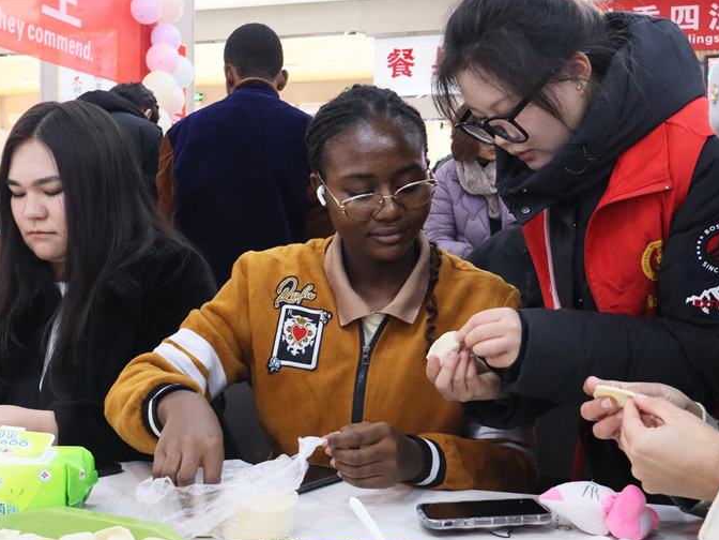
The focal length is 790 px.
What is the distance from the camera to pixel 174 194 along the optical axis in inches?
110

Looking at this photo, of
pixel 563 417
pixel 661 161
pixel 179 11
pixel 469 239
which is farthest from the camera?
pixel 179 11

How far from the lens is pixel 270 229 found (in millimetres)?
2575

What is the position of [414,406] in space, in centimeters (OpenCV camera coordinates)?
(11, 26, 153)

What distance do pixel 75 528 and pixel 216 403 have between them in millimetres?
561

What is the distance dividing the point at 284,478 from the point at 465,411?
389mm

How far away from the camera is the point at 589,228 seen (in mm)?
1321

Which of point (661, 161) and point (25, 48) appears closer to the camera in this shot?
point (661, 161)

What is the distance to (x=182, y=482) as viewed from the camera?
1.17 m

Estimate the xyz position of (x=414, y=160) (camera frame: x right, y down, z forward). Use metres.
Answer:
(0.11, -0.21, 1.55)

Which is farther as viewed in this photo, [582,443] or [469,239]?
[469,239]

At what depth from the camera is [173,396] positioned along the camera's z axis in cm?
132

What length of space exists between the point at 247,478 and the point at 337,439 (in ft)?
0.51

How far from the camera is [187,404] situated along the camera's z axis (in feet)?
4.25

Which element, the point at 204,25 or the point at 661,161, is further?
the point at 204,25

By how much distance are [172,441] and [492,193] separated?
1.90m

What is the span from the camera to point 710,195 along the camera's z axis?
123cm

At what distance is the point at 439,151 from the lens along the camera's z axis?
8.28 metres

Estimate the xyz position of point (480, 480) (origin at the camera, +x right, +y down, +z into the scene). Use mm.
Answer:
(203, 352, 1337)

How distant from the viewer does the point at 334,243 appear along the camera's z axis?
65.4 inches

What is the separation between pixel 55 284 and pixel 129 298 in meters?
0.25

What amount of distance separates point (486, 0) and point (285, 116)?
1.40m

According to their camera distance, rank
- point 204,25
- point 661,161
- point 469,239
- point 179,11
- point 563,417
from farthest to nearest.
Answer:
point 204,25 → point 179,11 → point 469,239 → point 563,417 → point 661,161
